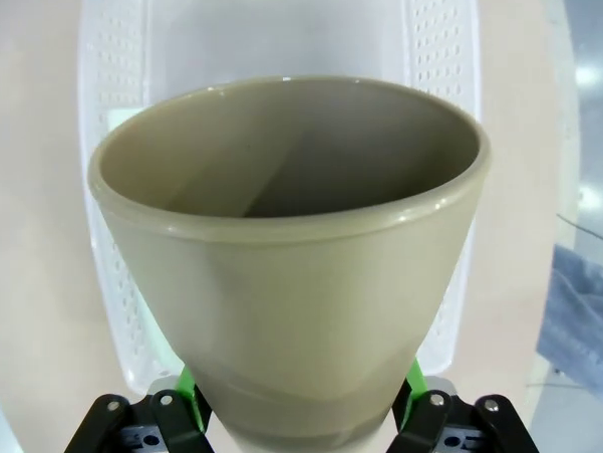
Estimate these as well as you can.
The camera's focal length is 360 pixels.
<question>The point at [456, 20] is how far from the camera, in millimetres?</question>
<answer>Approximately 179 millimetres.</answer>
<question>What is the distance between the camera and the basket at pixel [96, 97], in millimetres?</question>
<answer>The basket at pixel [96, 97] sits about 163 millimetres away.</answer>
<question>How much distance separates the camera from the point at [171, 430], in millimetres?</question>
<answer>Depth: 82 millimetres.</answer>
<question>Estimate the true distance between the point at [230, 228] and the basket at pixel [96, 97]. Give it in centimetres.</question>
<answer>Just about 16.2 centimetres.</answer>
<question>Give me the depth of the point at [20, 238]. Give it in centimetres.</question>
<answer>Close to 24.3 centimetres.</answer>
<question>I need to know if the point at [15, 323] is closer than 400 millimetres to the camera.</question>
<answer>yes</answer>
